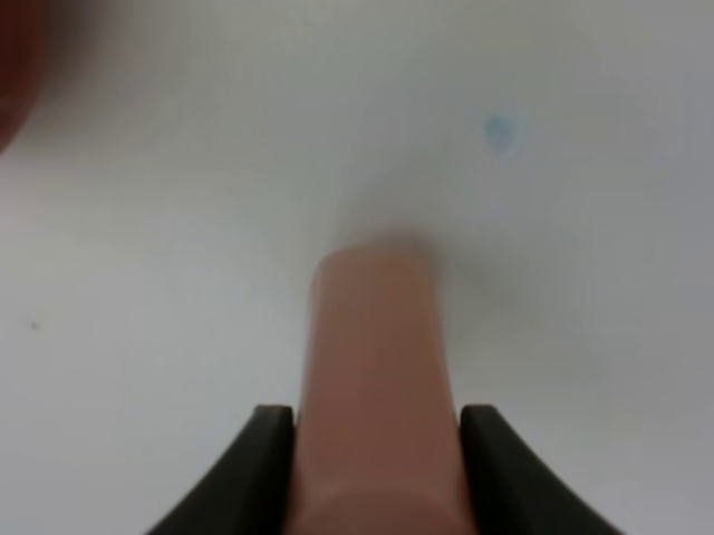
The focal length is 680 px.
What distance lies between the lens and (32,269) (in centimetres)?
18.2

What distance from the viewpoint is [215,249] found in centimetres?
17.8

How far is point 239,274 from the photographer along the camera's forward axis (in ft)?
0.595

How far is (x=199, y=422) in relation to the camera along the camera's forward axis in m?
0.205

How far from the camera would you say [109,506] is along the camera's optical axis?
0.221 m

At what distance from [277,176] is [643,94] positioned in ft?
0.288

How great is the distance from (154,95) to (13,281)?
67mm

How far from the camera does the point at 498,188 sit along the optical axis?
0.168 metres

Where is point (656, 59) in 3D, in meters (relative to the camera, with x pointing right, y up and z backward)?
(0.066, 0.047, -0.153)

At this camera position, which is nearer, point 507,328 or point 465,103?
point 465,103

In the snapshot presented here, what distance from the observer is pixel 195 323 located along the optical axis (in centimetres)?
18.9

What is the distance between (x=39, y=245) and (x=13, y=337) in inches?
1.24

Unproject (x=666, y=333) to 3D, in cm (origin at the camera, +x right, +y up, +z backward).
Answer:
(8.3, -1.8, -18.6)

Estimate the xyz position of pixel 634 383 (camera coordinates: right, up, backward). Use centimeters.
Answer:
(7.7, -3.3, -19.4)

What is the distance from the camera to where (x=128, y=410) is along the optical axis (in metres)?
0.203

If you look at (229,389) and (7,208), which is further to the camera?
(229,389)

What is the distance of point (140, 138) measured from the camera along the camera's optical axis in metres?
0.165

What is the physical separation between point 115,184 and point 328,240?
2.15 inches

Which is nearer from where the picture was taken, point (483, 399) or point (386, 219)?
point (386, 219)

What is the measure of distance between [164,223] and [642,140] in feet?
0.390

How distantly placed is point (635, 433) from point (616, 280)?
0.173ft
